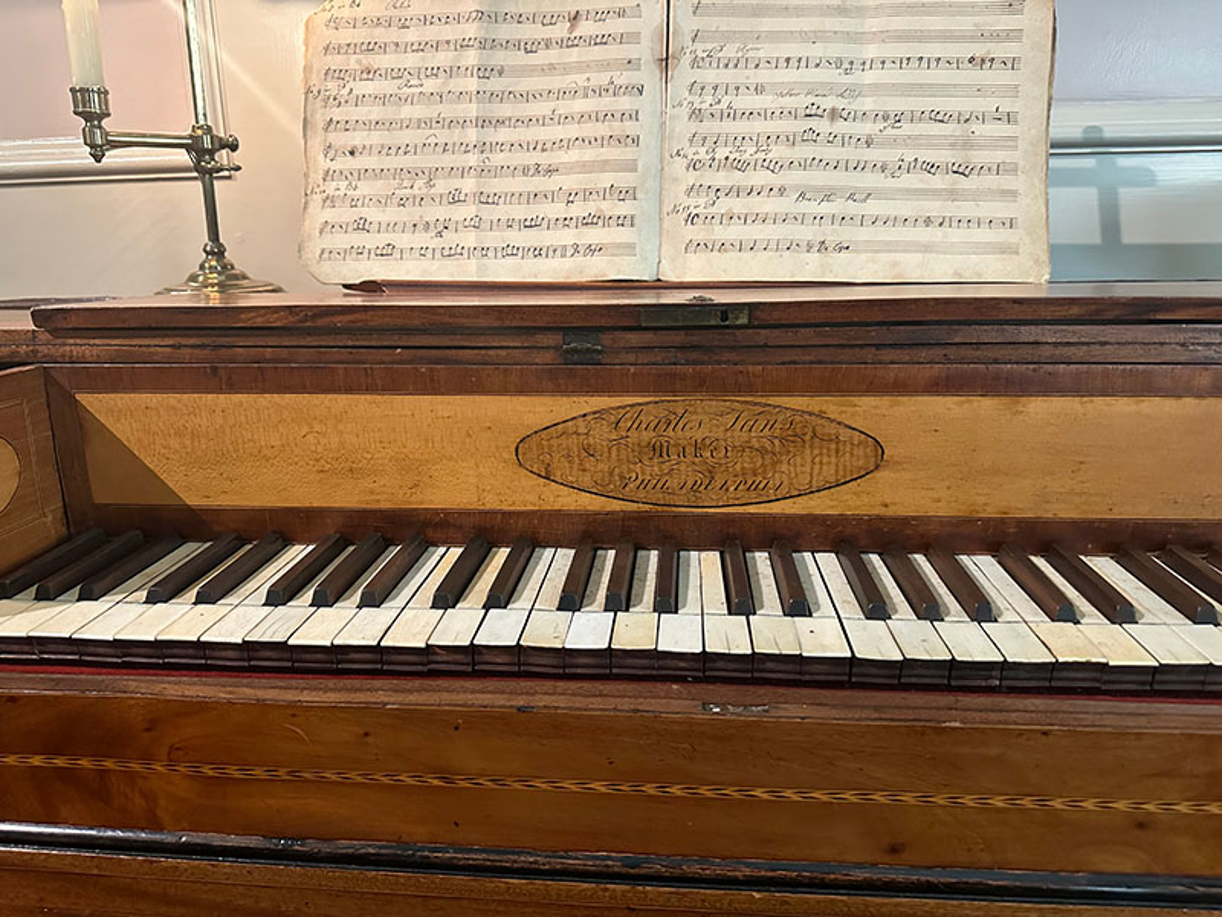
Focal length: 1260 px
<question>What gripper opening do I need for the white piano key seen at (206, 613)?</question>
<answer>2 centimeters.</answer>
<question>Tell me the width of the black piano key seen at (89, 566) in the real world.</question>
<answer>1 centimeter.</answer>
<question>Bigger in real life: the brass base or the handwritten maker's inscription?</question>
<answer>The handwritten maker's inscription.</answer>
